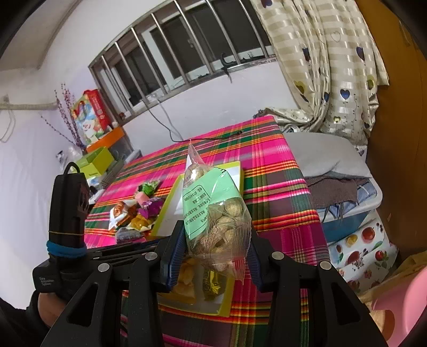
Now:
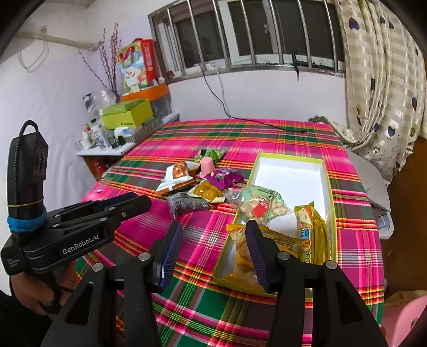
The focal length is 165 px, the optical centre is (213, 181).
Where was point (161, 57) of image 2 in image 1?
[110, 103]
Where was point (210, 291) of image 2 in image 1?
hidden
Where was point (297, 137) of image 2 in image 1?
[231, 142]
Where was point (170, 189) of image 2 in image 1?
[115, 226]
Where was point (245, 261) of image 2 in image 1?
hidden
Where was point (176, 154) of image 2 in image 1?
[129, 193]
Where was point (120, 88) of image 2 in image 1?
[84, 140]
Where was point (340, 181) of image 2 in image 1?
[268, 176]
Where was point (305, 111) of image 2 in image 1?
[250, 109]
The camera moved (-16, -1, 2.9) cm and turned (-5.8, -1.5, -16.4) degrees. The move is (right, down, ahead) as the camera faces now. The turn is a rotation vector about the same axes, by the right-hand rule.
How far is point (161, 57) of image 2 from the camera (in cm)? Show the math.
In image 1: (110, 103)
Lens distortion: too large to triangulate
Depth ~ 77.9 cm
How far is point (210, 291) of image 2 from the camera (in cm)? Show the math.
In image 1: hidden, so can't triangulate
Depth ~ 18.6 cm
